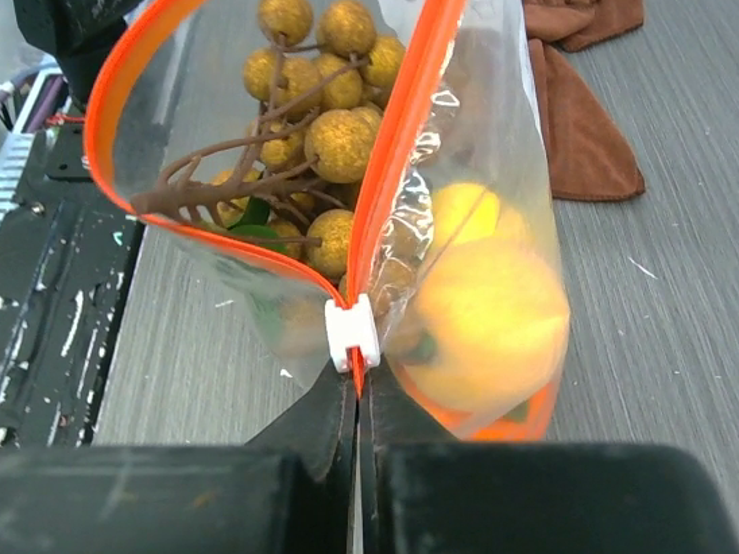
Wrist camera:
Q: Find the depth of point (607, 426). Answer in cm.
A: 32.8
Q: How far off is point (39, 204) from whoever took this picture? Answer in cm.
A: 40.4
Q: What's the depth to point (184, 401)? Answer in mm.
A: 330
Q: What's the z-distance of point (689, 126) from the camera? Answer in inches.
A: 18.9
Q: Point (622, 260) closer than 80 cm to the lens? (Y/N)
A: Y
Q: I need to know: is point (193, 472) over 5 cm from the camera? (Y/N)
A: N
